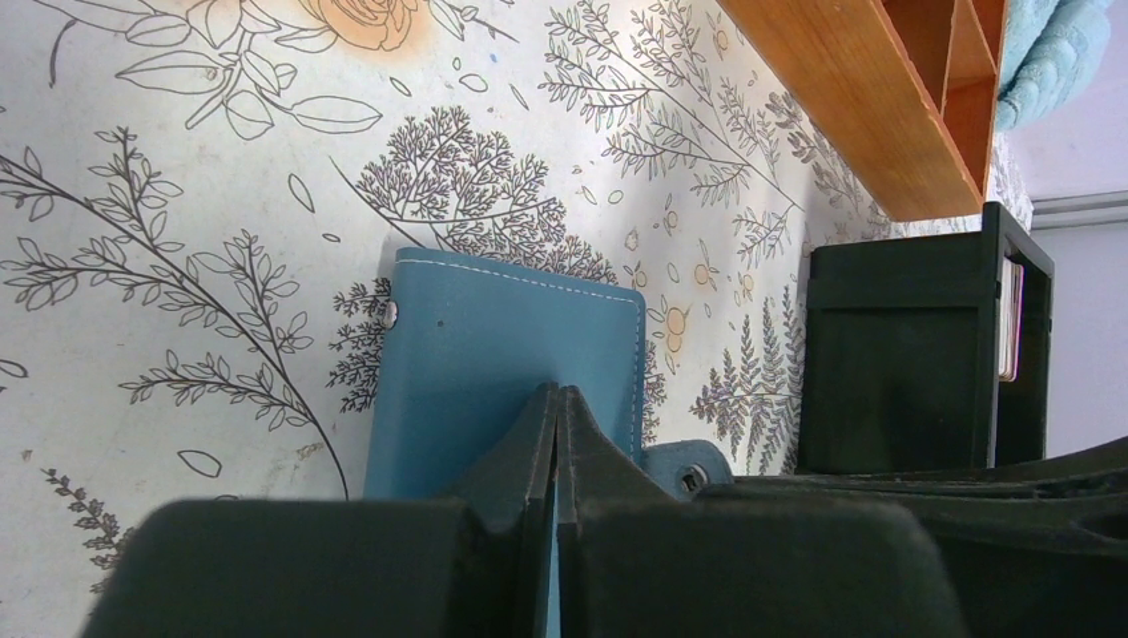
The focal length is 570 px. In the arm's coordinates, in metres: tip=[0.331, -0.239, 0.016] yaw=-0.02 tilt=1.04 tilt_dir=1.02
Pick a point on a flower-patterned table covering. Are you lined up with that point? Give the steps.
Flower-patterned table covering: pixel (252, 140)
Where the gripper would land if it went straight down: (515, 388)
Error right in the picture ≈ -0.067 m
Error up in the picture ≈ 0.058 m
Picture right, in the arm's axes = (cos(yaw), sin(yaw)) = (cos(-0.02), sin(-0.02)) = (1.000, -0.020)
Picture up, in the arm's axes = (-sin(yaw), cos(yaw)) = (0.020, 1.000)
Move = error right * picture right + error up * picture up = -0.067 * (1.000, -0.020) + 0.058 * (0.020, 1.000) = (-0.066, 0.059) m
Goal = tip + move = (0.331, -0.239) + (-0.066, 0.059) = (0.265, -0.180) m
Length of the move = sqrt((-0.066)^2 + 0.059^2) = 0.089 m
Lined up (within 0.02 m)? 0.089 >= 0.02, so no
